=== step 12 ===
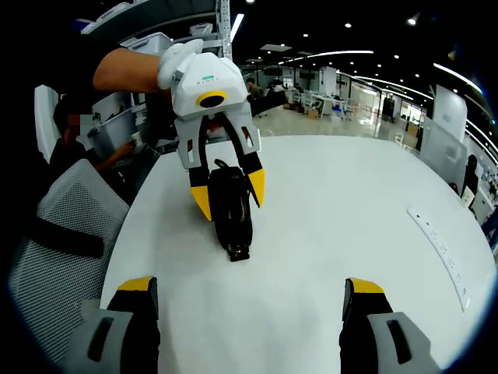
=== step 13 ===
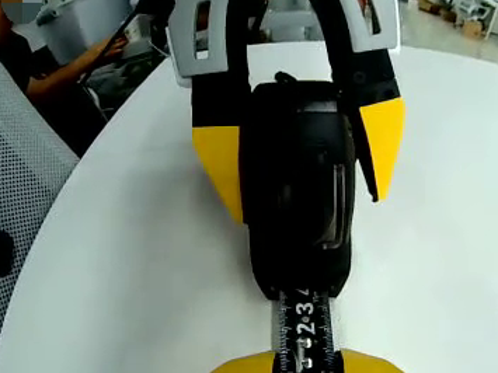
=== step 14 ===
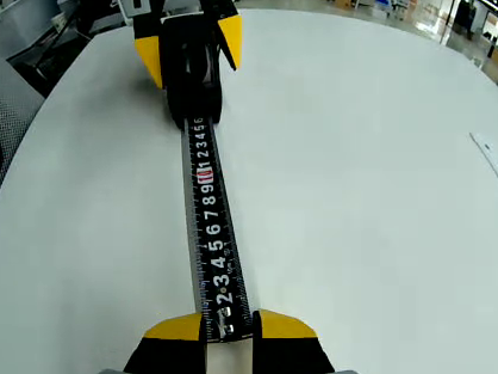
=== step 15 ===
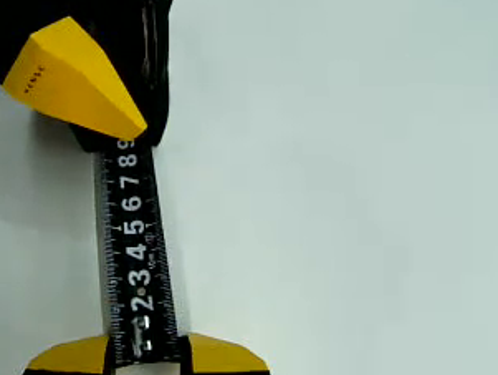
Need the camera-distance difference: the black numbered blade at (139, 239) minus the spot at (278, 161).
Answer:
-6.1 centimeters
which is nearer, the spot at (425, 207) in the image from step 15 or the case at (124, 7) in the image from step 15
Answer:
the case at (124, 7) in the image from step 15
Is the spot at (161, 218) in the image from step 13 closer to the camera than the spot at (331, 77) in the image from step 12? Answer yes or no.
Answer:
yes
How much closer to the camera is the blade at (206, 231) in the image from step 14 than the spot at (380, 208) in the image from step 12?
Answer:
11.0 centimeters
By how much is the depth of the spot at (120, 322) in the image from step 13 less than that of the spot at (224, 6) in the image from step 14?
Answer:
2.6 centimeters
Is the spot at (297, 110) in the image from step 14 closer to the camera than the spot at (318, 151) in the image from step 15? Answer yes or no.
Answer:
no
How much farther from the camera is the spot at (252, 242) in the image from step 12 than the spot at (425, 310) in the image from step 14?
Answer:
9.1 centimeters
